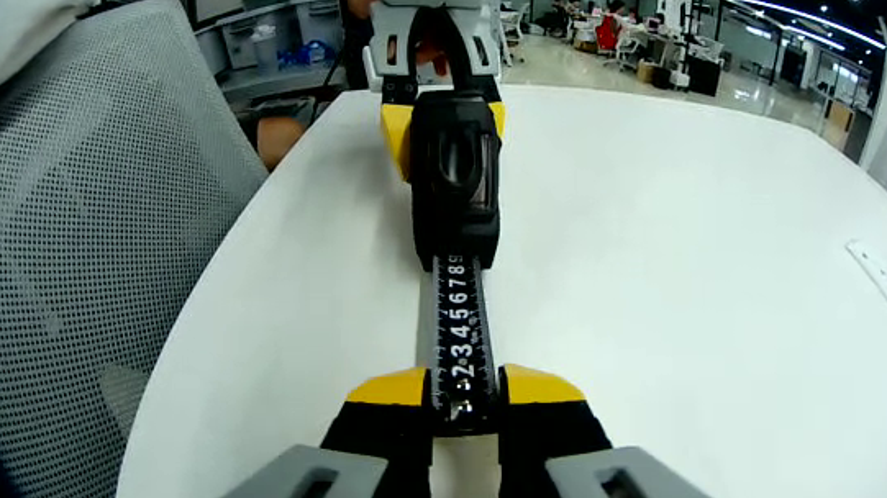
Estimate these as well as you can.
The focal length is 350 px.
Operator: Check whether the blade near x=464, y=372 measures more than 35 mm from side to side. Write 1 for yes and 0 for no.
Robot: 0
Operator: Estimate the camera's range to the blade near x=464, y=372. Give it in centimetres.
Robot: The distance between the lens and the blade near x=464, y=372 is 11 cm.
